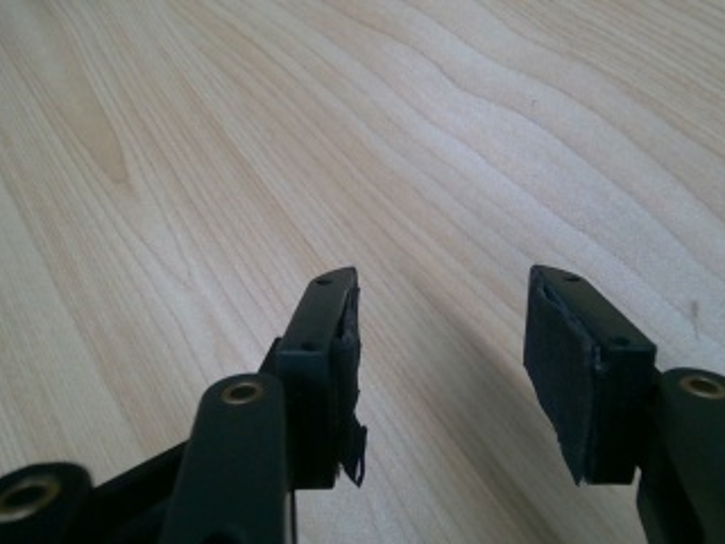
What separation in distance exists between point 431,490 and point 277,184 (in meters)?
0.104

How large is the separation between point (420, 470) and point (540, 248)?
68 millimetres

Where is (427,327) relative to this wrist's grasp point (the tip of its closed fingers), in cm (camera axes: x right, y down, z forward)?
(0.0, 0.9, 2.4)

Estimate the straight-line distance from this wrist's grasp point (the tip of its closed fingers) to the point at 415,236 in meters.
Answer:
0.038

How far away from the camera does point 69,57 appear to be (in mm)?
214

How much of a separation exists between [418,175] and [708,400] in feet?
0.348

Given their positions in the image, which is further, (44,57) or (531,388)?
(44,57)

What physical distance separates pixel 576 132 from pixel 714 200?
0.138 feet

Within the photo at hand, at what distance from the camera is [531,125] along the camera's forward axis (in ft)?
0.482

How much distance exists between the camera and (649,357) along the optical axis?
0.064 meters

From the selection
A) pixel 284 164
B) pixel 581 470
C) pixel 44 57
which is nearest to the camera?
pixel 581 470

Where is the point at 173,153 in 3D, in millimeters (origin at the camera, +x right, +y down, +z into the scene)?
(-67, -42, 181)

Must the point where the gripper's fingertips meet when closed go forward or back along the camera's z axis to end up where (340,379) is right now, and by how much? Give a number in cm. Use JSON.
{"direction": "back", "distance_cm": 3.7}

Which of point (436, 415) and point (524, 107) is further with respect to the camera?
point (524, 107)

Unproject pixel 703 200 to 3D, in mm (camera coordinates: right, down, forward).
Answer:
(93, -20, 126)

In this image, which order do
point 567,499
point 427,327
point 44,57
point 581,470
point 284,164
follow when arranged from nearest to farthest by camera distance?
1. point 581,470
2. point 567,499
3. point 427,327
4. point 284,164
5. point 44,57

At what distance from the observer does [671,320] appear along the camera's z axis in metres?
0.119

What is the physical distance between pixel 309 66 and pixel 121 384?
122 millimetres

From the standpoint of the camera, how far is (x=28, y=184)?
0.195 m

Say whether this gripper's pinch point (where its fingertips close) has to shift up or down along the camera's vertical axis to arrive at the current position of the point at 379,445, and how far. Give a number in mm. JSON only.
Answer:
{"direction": "down", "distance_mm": 39}

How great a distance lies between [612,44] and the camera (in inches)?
5.85

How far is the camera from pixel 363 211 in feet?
0.500

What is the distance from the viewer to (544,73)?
0.152 metres

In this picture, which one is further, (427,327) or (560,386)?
(427,327)

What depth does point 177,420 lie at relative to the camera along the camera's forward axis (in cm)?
14.6

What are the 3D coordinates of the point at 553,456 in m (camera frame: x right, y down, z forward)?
(0.047, 0.045, 0.117)
